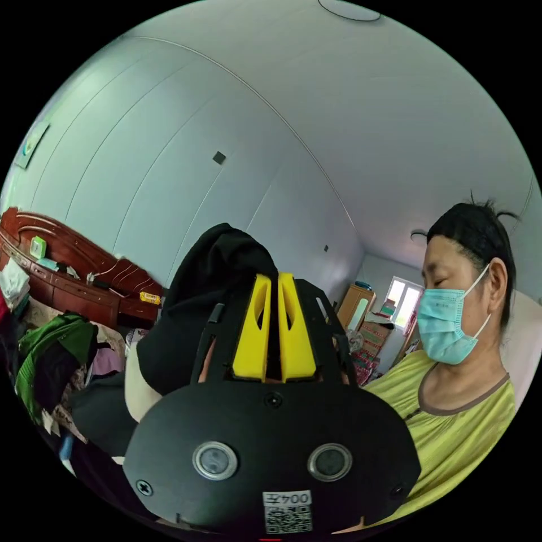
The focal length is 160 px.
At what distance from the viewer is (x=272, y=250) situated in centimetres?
227.2

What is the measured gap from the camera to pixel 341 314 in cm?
457.1
